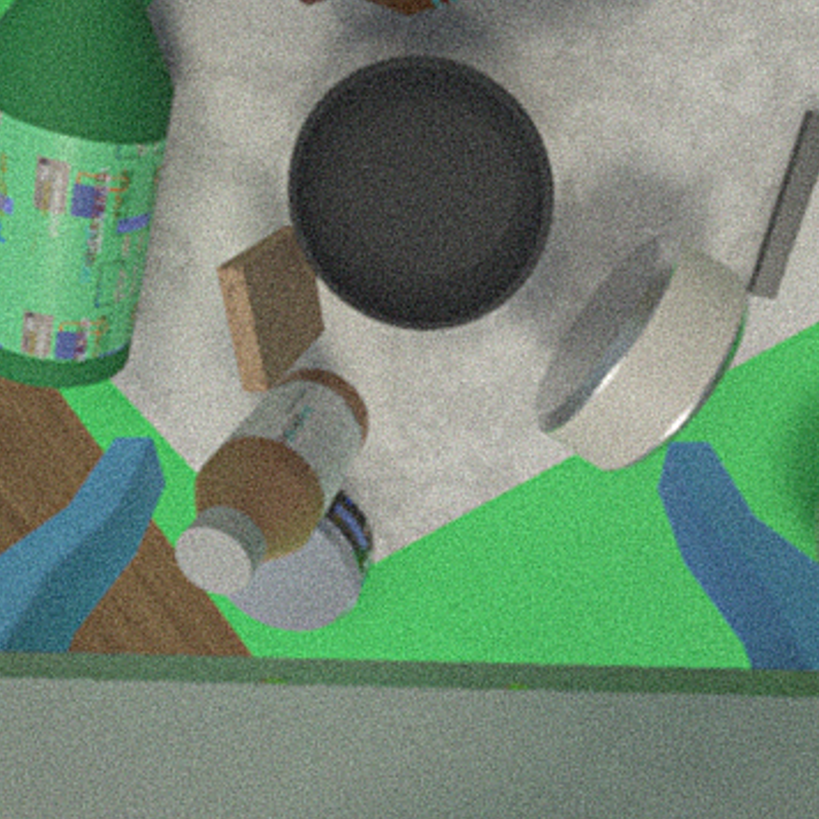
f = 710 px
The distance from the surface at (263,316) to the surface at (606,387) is 13.0 cm.
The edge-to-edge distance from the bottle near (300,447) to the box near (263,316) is 2.0 cm.
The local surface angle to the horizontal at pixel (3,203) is 7°.
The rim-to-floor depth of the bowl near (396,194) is 2.3 cm.
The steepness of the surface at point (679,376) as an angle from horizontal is 19°.
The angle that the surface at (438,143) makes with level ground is 0°.
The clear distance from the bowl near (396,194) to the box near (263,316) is 0.6 cm.
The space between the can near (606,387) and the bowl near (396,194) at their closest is 2.8 cm.
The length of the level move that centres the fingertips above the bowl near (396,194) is 4.0 cm.
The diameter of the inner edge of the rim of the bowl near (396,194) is 9.7 cm.
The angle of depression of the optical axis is 59°.
